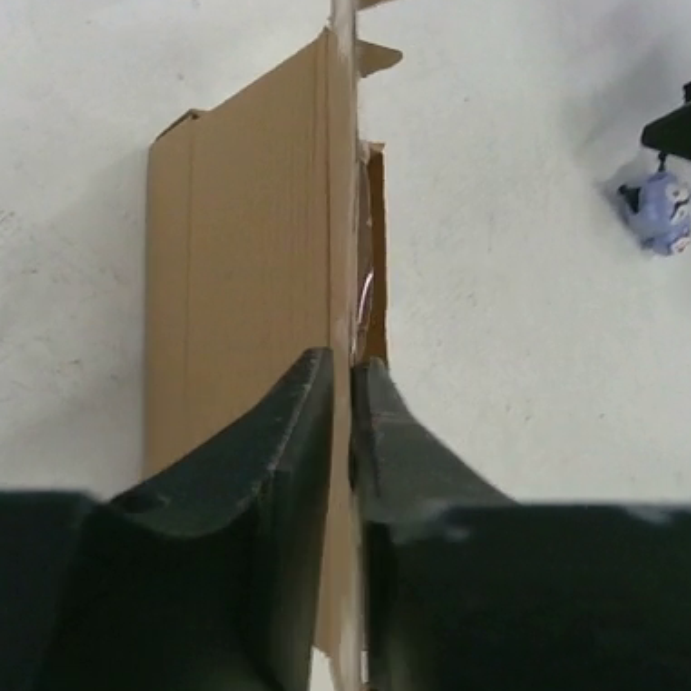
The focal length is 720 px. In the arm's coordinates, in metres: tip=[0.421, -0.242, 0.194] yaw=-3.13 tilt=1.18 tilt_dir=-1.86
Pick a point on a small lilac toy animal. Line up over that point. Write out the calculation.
Small lilac toy animal: pixel (653, 204)
Where the gripper would land: (108, 397)
Error right in the picture ≈ 0.348 m
Error up in the picture ≈ 0.143 m
Picture right, in the arm's axes = (cos(yaw), sin(yaw)) = (cos(-3.13), sin(-3.13)) = (-1.000, -0.012)
Picture up, in the arm's axes = (-sin(yaw), cos(yaw)) = (0.012, -1.000)
Move = error right × picture right + error up × picture up = 0.348 × (-1.000, -0.012) + 0.143 × (0.012, -1.000) = (-0.346, -0.147) m
New position = tip + move = (0.421, -0.242) + (-0.346, -0.147) = (0.075, -0.389) m
Distance to move = √((-0.346)² + (-0.147)²) = 0.376 m
Already lined up (within 0.02 m)? 0.376 ≥ 0.02, so no
